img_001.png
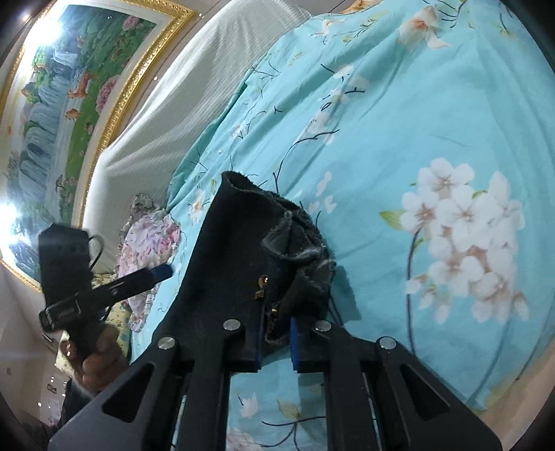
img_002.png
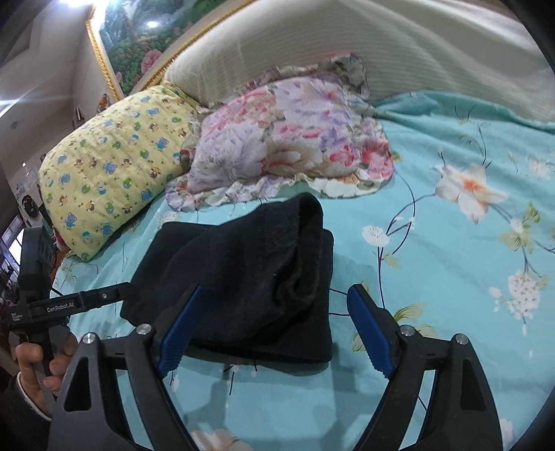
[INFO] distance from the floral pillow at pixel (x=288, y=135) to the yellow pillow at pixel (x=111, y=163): 433 millimetres.
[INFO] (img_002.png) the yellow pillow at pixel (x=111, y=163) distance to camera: 395 millimetres.
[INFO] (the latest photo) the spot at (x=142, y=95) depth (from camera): 468 millimetres.
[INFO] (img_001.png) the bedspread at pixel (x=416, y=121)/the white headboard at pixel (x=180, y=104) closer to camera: The bedspread.
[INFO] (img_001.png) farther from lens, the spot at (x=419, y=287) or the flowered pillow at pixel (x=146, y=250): The flowered pillow at pixel (x=146, y=250).
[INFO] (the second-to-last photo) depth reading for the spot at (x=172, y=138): 573 millimetres.
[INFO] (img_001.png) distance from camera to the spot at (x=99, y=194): 563 millimetres.
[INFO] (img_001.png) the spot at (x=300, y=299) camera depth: 92 millimetres.
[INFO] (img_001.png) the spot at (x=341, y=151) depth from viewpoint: 137 millimetres.
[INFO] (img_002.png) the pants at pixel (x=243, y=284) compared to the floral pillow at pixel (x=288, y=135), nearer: The pants.
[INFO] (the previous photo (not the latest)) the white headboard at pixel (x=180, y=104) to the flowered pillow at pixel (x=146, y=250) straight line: 470 millimetres.
